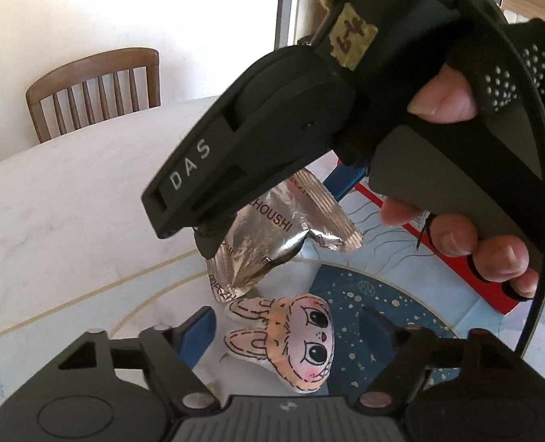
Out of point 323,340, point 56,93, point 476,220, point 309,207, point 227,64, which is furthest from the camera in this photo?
point 227,64

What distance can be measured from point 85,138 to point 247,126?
1.165ft

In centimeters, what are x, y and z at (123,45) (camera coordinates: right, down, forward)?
(-50.3, -59.8, 80.1)

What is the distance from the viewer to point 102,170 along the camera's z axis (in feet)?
0.898

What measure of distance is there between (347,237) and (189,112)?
29.7cm

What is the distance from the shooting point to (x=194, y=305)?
6.71 inches

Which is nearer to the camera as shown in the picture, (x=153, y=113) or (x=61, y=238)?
(x=61, y=238)

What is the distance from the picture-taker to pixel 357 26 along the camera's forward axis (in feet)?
0.206

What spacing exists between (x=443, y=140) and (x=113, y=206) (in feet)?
0.800

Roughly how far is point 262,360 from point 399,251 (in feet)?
0.454

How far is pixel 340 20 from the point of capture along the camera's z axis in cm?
6.5

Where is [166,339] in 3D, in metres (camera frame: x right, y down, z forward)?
(-0.036, 0.039, 0.093)

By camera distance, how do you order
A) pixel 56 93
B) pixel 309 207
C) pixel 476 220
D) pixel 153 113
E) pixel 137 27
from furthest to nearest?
pixel 137 27 > pixel 56 93 > pixel 153 113 > pixel 309 207 > pixel 476 220

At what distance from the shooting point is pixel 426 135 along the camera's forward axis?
0.085 metres

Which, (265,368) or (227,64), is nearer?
(265,368)

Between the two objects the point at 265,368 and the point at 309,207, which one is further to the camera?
the point at 309,207

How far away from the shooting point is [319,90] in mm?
74

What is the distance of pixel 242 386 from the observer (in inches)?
5.22

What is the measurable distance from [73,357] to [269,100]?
93 millimetres

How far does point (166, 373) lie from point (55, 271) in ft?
0.563

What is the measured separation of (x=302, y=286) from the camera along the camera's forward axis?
0.186 metres

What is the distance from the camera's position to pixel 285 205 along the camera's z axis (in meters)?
0.185

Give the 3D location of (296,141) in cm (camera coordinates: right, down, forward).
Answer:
(0.8, -2.6, 9.7)
